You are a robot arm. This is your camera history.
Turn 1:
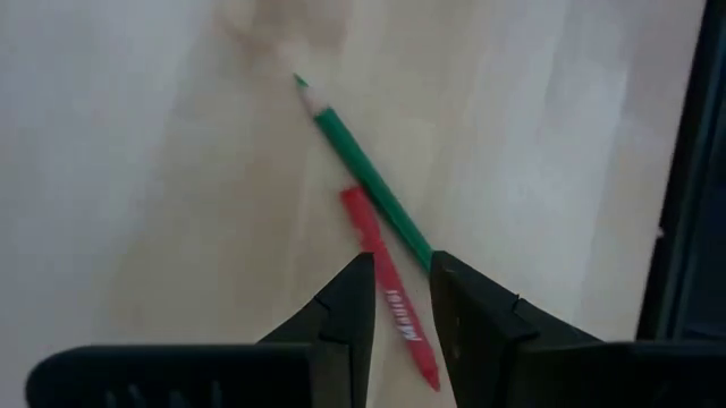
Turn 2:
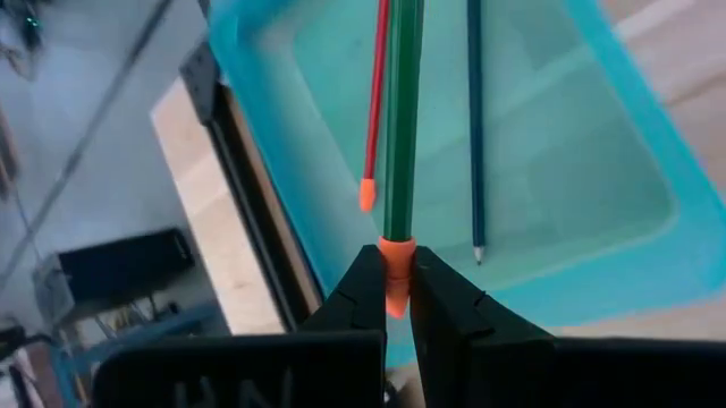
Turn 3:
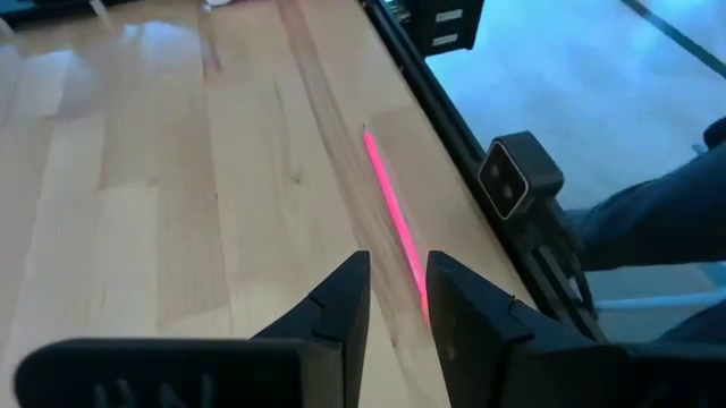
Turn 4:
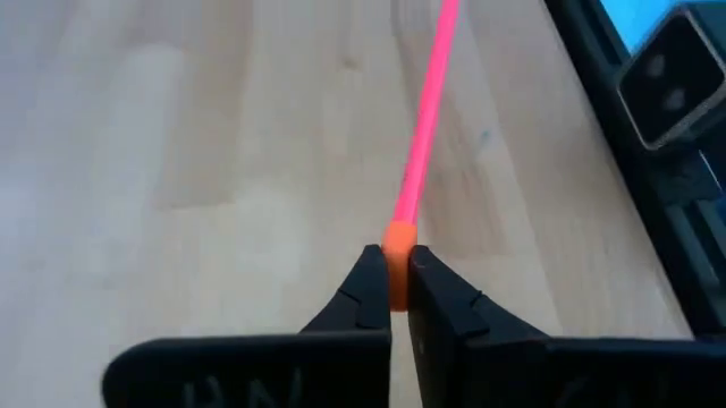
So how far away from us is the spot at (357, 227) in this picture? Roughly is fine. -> ~7 inches
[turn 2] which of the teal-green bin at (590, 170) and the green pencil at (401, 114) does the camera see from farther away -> the teal-green bin
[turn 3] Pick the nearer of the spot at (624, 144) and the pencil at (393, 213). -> the pencil at (393, 213)
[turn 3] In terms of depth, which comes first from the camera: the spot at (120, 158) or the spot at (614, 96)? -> the spot at (120, 158)
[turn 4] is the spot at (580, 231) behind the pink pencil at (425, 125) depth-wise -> yep
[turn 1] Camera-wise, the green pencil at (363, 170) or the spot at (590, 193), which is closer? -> the green pencil at (363, 170)
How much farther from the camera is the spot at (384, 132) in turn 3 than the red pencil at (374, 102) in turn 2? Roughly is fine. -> 3 inches
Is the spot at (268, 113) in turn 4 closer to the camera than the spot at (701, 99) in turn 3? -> yep
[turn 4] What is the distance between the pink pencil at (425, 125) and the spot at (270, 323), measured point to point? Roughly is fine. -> ~4 inches
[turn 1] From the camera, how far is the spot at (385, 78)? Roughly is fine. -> ~6 inches
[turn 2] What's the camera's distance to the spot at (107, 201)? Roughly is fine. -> ~97 inches
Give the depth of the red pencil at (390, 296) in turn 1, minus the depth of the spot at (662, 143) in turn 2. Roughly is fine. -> -1 inch
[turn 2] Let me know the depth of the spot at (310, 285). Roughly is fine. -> ~12 inches
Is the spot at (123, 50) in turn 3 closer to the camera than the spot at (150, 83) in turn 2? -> yep
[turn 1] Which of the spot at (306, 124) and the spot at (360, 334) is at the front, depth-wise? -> the spot at (360, 334)
